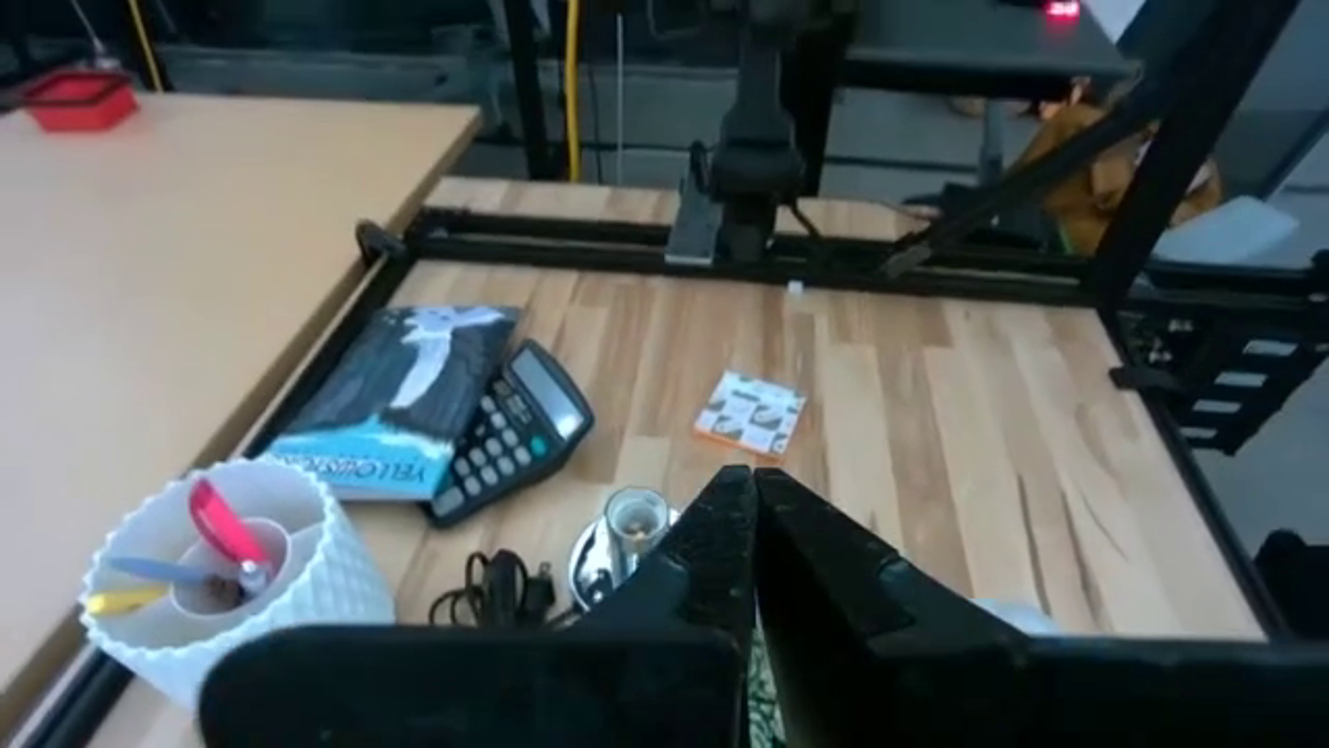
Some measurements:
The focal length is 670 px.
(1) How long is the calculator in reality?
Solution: 14.1cm
